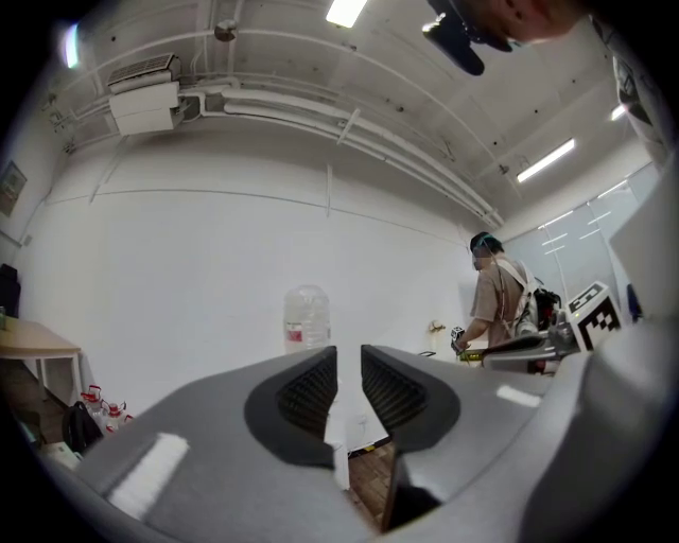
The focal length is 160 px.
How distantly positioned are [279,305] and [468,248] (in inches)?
119.58

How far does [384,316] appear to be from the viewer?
4.139 feet

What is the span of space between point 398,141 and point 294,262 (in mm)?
1499

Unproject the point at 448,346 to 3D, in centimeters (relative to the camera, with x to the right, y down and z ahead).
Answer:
(111.9, 80.0, 138.7)

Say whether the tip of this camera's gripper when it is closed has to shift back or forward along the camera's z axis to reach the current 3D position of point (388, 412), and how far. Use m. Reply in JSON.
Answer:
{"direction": "back", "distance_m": 0.041}

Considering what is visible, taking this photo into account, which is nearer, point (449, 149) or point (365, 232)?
point (365, 232)

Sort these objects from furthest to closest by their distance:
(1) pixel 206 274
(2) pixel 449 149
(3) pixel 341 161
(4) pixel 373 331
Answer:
1. (2) pixel 449 149
2. (3) pixel 341 161
3. (4) pixel 373 331
4. (1) pixel 206 274

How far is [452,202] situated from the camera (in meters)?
2.739

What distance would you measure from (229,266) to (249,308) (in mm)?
309

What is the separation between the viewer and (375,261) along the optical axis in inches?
55.11

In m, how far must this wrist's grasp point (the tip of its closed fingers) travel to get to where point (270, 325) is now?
0.977

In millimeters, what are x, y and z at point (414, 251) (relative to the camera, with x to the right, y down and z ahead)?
(813, -202, 1669)

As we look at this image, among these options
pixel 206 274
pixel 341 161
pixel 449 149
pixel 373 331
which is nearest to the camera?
pixel 206 274

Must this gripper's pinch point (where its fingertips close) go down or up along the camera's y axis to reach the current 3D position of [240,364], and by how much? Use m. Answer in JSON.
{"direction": "down", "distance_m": 0.512}

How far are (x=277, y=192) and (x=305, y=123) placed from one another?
2.233 ft

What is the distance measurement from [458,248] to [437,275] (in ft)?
3.089

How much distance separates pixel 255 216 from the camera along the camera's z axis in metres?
1.098

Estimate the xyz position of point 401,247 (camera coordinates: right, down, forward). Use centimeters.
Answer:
(63.6, -23.6, 160.4)

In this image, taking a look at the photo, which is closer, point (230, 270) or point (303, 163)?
point (230, 270)

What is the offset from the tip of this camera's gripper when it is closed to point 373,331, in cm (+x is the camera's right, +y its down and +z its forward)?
(24.9, 42.9, 107.4)

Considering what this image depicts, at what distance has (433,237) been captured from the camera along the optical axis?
6.356 ft

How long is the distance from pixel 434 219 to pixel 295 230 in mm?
2033

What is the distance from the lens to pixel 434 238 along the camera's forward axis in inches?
76.53

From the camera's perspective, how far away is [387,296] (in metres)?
1.339

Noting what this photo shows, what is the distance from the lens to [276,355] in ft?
2.873

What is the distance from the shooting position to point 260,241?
1060 millimetres

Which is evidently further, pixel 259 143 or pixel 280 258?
pixel 259 143
